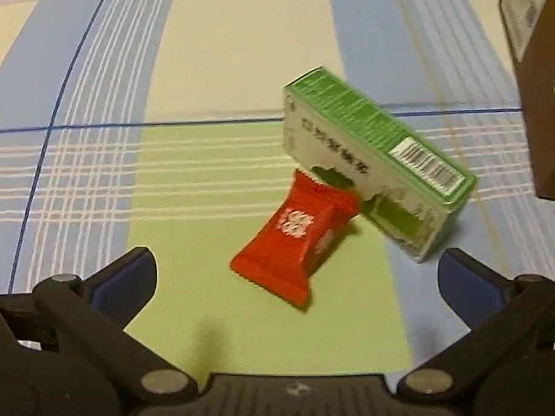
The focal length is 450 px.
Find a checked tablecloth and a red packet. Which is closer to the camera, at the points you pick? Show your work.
Checked tablecloth: pixel (99, 97), depth: about 30.9 cm
Red packet: pixel (295, 242), depth: about 22.2 cm
Compare the depths: 22.2 < 30.9
Closer to the camera: red packet
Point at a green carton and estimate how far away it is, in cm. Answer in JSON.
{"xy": [374, 164], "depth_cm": 22.8}
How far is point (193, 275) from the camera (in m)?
0.23
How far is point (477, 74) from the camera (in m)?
0.35
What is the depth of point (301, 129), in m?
0.26
